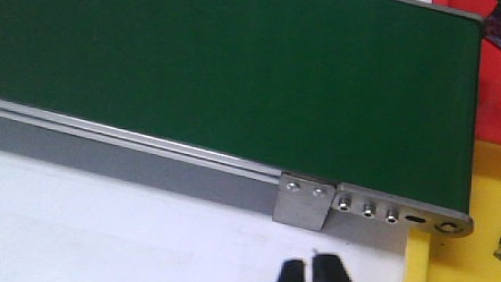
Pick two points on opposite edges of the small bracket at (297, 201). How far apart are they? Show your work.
Actual span ≈ 3.3 cm
Opposite edges: (277, 196), (329, 209)
Span in the image = sqrt((329 - 277)^2 + (209 - 196)^2) = 54 px
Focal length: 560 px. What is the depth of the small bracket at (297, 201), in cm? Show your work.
Distance = focal length * actual span / span in the image = 560 * 3.3 / 54 = 34.2 cm
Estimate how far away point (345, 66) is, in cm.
36.0
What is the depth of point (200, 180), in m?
0.39
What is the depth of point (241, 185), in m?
0.39
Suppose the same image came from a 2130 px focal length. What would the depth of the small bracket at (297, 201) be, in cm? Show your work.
Distance = focal length * actual span / span in the image = 2130 * 3.3 / 54 = 130.2 cm
